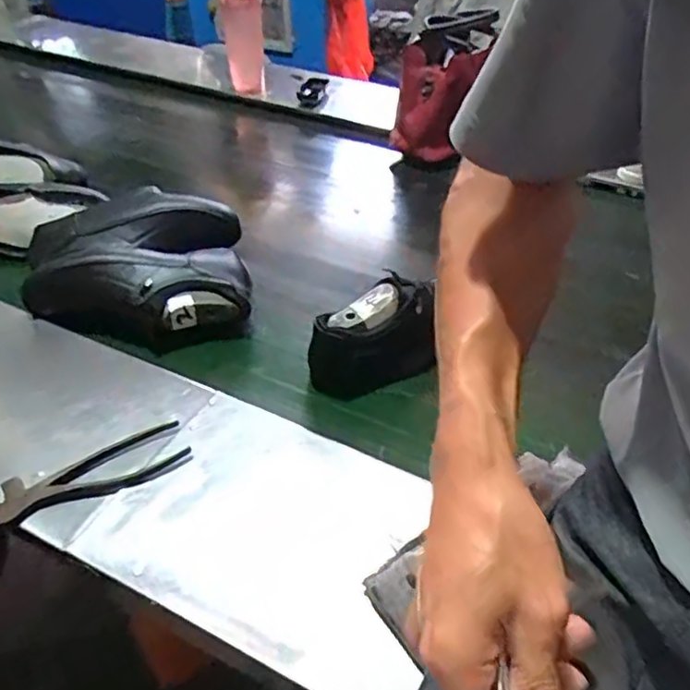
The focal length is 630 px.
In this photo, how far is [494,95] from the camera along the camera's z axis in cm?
31.5

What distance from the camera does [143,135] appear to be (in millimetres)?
1362

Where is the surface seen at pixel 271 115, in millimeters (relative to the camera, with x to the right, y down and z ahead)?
(-156, -492, 1351)

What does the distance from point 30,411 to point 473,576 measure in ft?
1.899

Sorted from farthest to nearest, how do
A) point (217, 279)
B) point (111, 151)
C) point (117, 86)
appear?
point (117, 86), point (111, 151), point (217, 279)

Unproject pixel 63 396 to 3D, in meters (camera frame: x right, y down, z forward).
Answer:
(-0.314, 0.058, 0.725)

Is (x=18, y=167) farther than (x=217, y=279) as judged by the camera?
Yes

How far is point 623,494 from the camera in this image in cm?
39.3

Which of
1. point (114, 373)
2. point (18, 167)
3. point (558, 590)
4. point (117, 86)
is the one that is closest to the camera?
point (558, 590)

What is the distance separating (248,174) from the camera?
4.303 ft

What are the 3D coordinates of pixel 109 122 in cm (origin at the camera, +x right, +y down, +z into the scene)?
(-48.3, -45.8, 132.0)

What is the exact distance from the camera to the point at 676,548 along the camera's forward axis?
0.313 metres

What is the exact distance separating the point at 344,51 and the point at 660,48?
2.572 meters

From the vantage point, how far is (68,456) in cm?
65.5

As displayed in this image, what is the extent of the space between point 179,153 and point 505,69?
1250mm

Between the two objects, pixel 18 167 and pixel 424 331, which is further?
pixel 18 167

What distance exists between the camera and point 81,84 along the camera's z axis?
149.1 cm

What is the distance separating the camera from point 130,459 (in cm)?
65.4

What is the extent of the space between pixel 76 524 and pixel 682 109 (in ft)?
1.941

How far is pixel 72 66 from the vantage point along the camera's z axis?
1.588 meters

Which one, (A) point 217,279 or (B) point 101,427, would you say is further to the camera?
(A) point 217,279

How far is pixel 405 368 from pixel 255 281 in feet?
0.809

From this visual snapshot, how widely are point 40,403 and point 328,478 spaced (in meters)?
0.336
